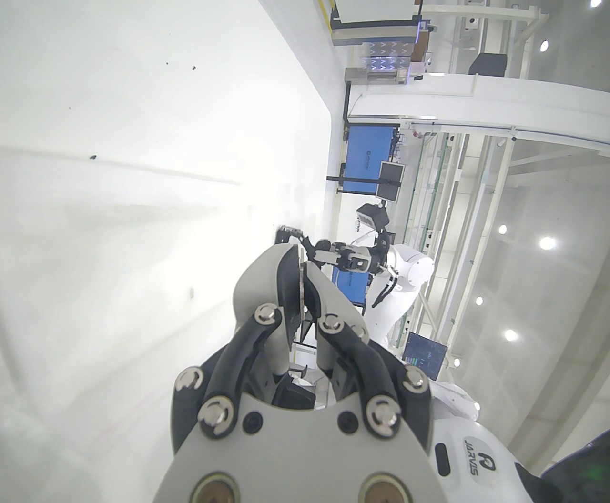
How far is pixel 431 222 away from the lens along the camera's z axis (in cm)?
524.9

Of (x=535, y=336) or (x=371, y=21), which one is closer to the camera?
(x=371, y=21)

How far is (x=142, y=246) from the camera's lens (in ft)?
0.546

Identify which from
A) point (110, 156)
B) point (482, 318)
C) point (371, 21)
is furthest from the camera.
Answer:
point (482, 318)

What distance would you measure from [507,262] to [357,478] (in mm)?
5710

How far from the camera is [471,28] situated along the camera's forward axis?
346.3 cm

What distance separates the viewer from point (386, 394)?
0.063 metres

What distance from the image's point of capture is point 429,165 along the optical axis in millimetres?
4938

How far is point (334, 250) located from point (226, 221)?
10.75 inches

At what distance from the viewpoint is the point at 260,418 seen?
0.062m

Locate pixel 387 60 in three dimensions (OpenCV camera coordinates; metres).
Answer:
(1.356, -3.092, 3.347)

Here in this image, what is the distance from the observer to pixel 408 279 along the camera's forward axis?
1.652 ft

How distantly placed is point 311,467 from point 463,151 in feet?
19.708

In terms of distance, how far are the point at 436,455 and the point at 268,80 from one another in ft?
2.409

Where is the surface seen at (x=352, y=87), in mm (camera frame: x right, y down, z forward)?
(930, -3006, 3849)

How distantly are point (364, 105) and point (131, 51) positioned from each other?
15.263 ft

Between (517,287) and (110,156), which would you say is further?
(517,287)

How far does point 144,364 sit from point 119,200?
13.0 centimetres

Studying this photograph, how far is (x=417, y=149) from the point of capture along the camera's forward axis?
15.916 feet

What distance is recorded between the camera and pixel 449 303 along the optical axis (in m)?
5.023

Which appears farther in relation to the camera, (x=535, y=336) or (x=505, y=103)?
(x=535, y=336)

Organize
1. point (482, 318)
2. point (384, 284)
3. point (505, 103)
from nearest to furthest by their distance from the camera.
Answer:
point (384, 284) < point (505, 103) < point (482, 318)

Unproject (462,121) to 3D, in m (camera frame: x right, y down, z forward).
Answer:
(2.616, -2.223, 3.470)
